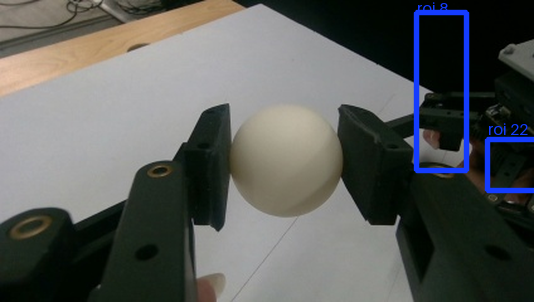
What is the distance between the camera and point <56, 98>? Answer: The camera is 11.2 inches from point <56, 98>.
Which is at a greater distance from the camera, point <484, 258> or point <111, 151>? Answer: I'd go with point <111, 151>.
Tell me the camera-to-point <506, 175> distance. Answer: Somewhere near 7.8 inches.
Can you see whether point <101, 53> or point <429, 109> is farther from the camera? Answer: point <101, 53>
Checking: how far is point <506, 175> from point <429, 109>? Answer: Around 3.4 inches.
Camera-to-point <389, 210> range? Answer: 3.4 inches.
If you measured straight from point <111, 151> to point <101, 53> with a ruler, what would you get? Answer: Just about 8.3 inches.
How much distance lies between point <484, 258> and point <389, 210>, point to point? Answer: 1.4 inches or so.
